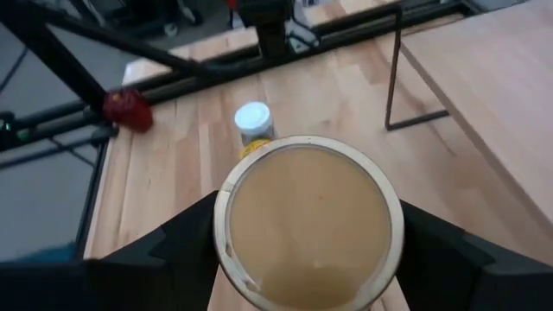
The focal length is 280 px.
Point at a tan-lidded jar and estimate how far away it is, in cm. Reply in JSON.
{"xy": [308, 219], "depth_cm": 8.6}
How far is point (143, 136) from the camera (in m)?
0.527
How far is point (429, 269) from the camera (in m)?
0.075
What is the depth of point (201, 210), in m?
0.086
